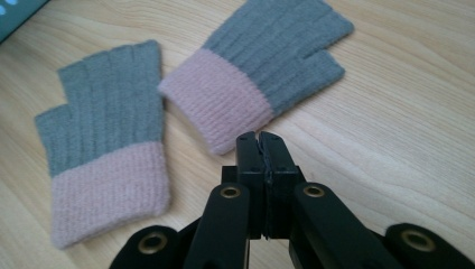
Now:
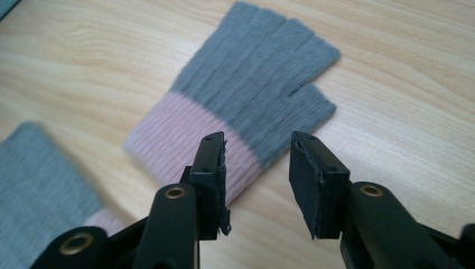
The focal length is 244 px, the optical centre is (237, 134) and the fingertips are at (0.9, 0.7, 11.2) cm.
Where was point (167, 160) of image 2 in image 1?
[194, 99]
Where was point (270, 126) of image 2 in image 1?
[284, 80]
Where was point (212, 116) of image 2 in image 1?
[235, 68]
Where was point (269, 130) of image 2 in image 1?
[284, 83]
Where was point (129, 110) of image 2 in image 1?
[165, 64]
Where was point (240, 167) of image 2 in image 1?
[255, 110]
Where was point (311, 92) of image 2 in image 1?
[324, 57]
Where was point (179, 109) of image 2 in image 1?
[208, 61]
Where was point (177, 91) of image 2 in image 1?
[207, 48]
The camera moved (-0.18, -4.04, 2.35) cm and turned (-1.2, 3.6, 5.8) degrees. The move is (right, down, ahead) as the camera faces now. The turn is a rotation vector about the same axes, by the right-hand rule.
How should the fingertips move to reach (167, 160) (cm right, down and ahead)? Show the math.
Same point in image 1: (194, 99)
Lens distortion: small
Without the rotation = (194, 99) rotated by (1.2, -3.6, -5.8) degrees = (174, 99)
Shift in y = 99 - 160 = -61 px
Pixels from centre = 99 - 134 = -35 px
Depth = (focal length * move down - pixels from centre * move ahead) / shift = (244 * (-4.04) - (-35) * 2.35) / (-61) = (-985.76 - (-82.25)) / (-61) = -903.51 / (-61) = 14.8 cm
Right of the camera = (x - centre x) * depth / focal length = (167 - 237) * 14.8 / 244 = -4.2 cm
Down from the camera = (y - centre y) * depth / focal length = (160 - 134) * 14.8 / 244 = 1.6 cm
From the fingertips = (right, down, depth) - fingertips = (-4.2, 1.6, 14.8) - (0.9, 0.7, 11.2) = (-5.1, 0.9, 3.6) cm
Between the fingers? no
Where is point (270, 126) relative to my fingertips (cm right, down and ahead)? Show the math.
Same point in image 1: (284, 80)
Lens distortion: small
Without the rotation = (284, 80) rotated by (1.2, -3.6, -5.8) degrees = (263, 71)
Shift in y = 71 - 126 = -55 px
Pixels from centre = 71 - 134 = -63 px
Depth = (focal length * move down - pixels from centre * move ahead) / shift = (244 * (-4.04) - (-63) * 2.35) / (-55) = (-985.76 - (-148.05)) / (-55) = -837.71 / (-55) = 15.2 cm
Right of the camera = (x - centre x) * depth / focal length = (270 - 237) * 15.2 / 244 = 2.1 cm
Down from the camera = (y - centre y) * depth / focal length = (126 - 134) * 15.2 / 244 = -0.5 cm
From the fingertips = (right, down, depth) - fingertips = (2.1, -0.5, 15.2) - (0.9, 0.7, 11.2) = (1.2, -1.2, 4.0) cm
Between the fingers? no
